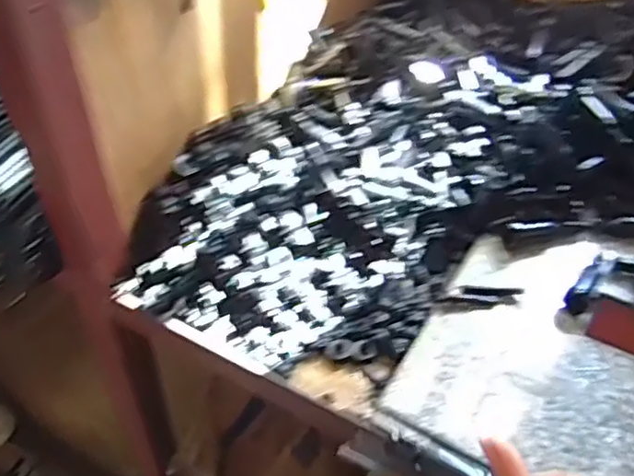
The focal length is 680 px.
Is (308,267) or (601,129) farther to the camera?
(601,129)

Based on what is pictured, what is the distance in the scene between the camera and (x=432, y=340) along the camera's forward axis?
53.4 centimetres

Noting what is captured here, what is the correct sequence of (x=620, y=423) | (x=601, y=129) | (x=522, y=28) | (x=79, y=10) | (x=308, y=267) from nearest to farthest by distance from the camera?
1. (x=79, y=10)
2. (x=620, y=423)
3. (x=308, y=267)
4. (x=601, y=129)
5. (x=522, y=28)

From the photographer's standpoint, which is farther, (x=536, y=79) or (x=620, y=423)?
(x=536, y=79)

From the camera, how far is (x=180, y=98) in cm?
56.9

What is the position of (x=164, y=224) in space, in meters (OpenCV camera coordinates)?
(-0.127, -0.008, 0.572)

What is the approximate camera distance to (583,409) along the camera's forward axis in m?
0.493

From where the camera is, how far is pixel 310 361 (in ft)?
1.754

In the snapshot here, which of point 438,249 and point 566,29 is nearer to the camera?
point 438,249

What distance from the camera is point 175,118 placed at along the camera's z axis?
1.881 ft

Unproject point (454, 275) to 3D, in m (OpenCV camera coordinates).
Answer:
(0.118, 0.036, 0.586)

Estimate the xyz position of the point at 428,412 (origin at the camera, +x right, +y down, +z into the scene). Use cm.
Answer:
(8.1, 12.8, 48.2)

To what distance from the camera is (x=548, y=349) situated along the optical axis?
0.533 m

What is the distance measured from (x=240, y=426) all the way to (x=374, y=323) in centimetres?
42.2

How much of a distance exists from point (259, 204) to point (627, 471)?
34.7 cm

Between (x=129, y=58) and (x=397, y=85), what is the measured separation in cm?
30.4

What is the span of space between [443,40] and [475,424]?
0.424 metres

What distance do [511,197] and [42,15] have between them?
39.8 cm

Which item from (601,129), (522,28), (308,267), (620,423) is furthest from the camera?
(522,28)

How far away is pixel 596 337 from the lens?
54.5 cm

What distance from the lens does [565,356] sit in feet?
1.733

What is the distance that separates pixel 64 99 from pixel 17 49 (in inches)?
1.72

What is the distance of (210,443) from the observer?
854 mm
